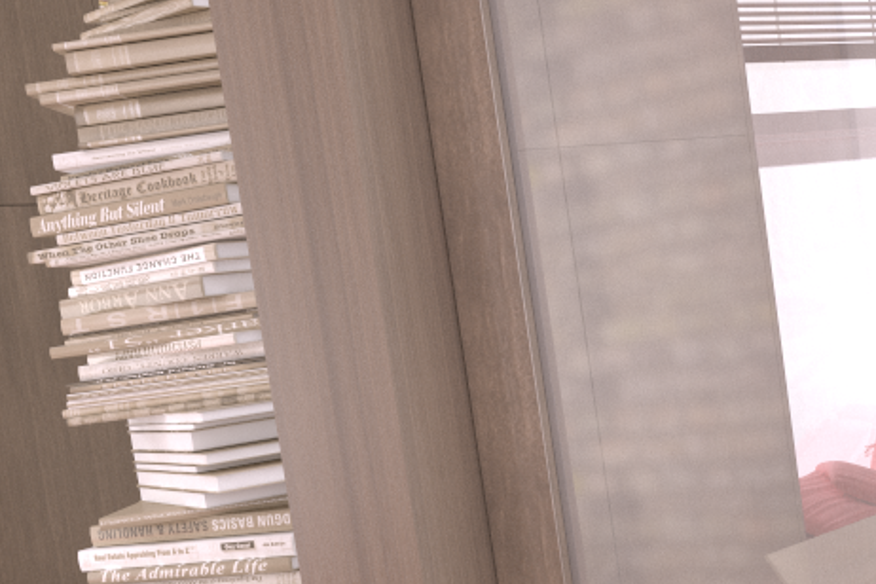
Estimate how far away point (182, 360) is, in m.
3.061
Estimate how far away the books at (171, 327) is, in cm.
305.3
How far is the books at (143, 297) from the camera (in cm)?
306.1
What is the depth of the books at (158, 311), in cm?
305.4
